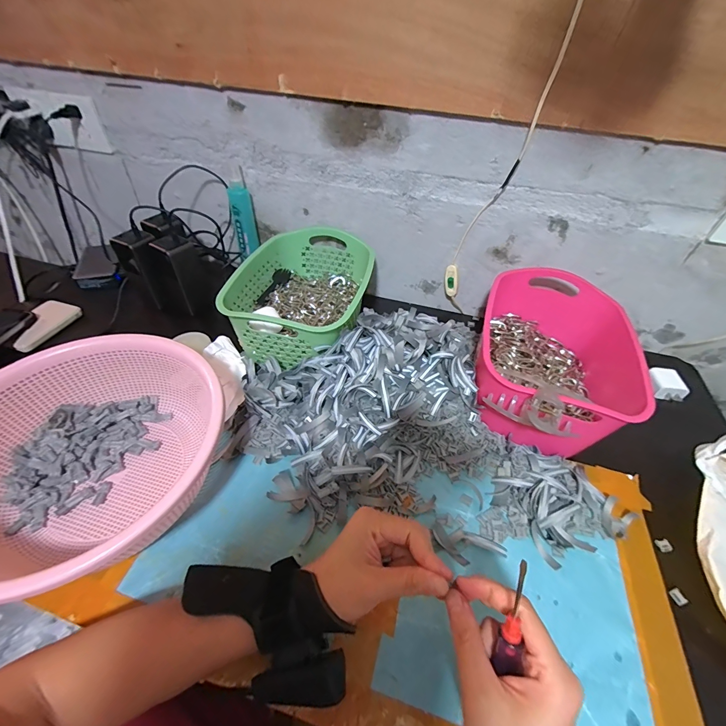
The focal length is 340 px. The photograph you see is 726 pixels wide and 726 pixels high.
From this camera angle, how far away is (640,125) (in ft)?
1.359

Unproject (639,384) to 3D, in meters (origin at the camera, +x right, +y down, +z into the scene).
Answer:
(0.327, 0.025, 0.405)

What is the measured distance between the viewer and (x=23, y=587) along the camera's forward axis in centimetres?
24.5

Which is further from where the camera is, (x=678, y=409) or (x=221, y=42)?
(x=678, y=409)

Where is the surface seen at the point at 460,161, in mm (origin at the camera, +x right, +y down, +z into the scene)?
(144, -296, 503)

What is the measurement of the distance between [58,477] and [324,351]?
13.51 inches

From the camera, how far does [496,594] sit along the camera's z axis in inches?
9.30

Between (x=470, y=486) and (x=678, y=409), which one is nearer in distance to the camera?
(x=470, y=486)

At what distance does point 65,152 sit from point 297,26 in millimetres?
507

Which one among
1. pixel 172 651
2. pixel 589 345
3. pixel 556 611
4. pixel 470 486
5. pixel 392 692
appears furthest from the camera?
pixel 589 345

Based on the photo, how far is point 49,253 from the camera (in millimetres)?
840

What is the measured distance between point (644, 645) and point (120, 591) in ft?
1.666

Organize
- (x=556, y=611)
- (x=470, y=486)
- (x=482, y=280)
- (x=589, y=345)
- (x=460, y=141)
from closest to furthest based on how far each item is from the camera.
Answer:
1. (x=556, y=611)
2. (x=470, y=486)
3. (x=460, y=141)
4. (x=589, y=345)
5. (x=482, y=280)

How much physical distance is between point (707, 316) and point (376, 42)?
654mm

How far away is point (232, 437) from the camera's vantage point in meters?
0.448

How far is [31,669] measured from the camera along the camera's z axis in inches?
9.53

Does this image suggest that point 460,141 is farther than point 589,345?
No

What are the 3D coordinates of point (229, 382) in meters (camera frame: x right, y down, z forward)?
(-0.196, 0.029, 0.503)

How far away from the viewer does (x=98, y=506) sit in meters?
0.381

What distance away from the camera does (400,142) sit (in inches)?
19.76

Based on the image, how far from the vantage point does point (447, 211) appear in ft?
1.826

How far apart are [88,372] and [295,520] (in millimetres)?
327

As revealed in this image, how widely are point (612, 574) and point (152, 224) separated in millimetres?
823
